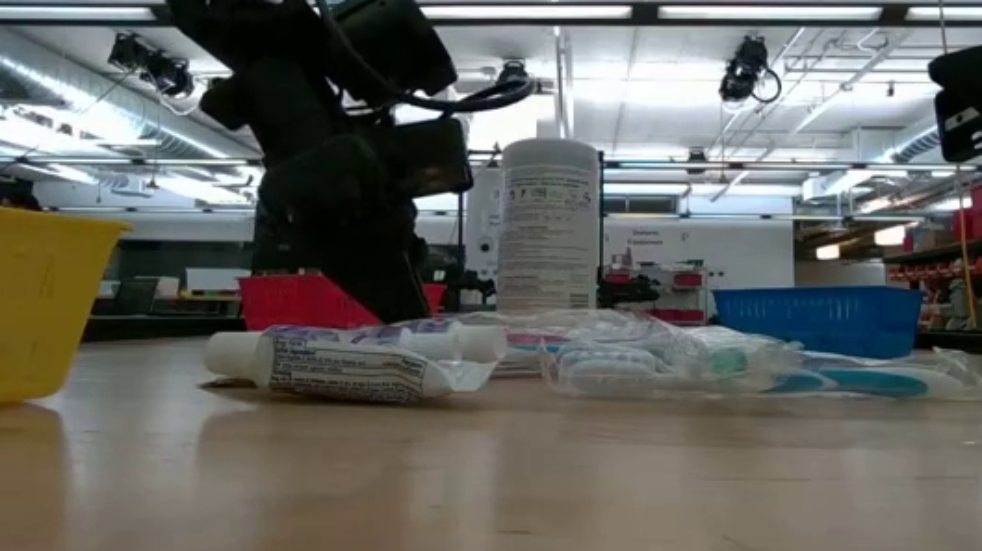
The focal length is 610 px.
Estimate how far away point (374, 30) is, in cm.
36.9
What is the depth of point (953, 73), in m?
0.35
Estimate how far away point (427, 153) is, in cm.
35.9
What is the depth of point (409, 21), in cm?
37.1
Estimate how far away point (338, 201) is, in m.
0.31
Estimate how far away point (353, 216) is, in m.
0.32
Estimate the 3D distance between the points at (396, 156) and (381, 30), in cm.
8.0
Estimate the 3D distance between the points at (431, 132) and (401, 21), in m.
0.07
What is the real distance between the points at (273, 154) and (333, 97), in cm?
5.4
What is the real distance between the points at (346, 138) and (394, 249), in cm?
7.5
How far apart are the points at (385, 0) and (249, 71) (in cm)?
9.2
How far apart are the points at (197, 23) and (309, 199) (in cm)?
17.8
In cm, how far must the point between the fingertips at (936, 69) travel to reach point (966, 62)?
1.5
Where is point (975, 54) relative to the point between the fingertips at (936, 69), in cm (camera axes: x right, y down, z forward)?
1.8, -0.7, -0.7
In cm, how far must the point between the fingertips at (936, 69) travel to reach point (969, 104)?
3.5
